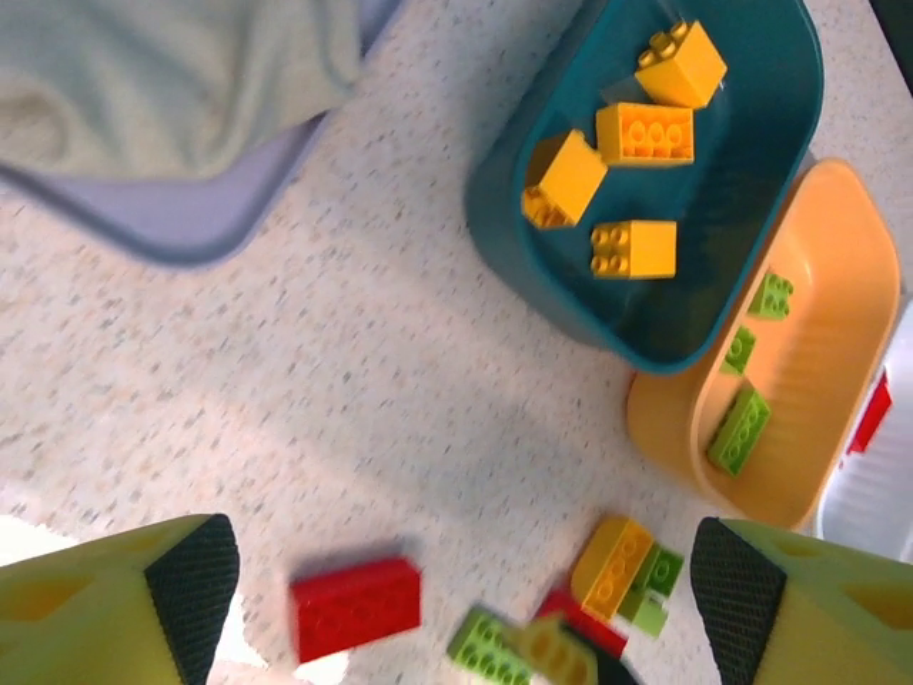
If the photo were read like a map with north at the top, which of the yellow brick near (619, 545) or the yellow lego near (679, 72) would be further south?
The yellow brick
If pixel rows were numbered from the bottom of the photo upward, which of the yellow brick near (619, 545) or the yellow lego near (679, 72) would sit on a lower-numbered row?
The yellow brick
